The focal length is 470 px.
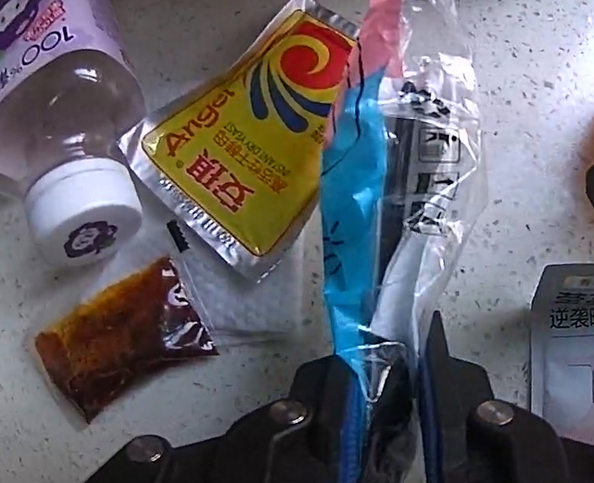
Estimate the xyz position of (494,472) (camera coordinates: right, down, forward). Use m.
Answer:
(0.032, 0.041, 0.068)

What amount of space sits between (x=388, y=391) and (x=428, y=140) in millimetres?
60

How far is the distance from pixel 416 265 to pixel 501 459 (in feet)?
0.165

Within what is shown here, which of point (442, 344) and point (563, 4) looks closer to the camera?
point (442, 344)

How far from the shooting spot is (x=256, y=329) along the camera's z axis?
148 millimetres

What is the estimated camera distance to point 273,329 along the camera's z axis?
14.8cm

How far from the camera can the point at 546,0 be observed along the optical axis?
0.550 ft

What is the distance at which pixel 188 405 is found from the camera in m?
0.152

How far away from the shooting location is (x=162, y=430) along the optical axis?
15.1cm

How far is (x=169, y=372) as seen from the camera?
0.155 meters

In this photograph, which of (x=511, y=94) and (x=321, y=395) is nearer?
(x=321, y=395)

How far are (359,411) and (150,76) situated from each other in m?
0.155

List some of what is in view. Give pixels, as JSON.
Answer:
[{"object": "long pink-and-blue clear plastic wrapper", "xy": [396, 115]}]

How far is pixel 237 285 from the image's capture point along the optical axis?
152 mm

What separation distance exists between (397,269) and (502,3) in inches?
5.61

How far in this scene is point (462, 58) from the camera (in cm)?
10.7

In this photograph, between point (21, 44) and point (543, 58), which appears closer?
point (21, 44)

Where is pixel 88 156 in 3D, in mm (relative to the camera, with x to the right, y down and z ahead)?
(-65, -25, 132)
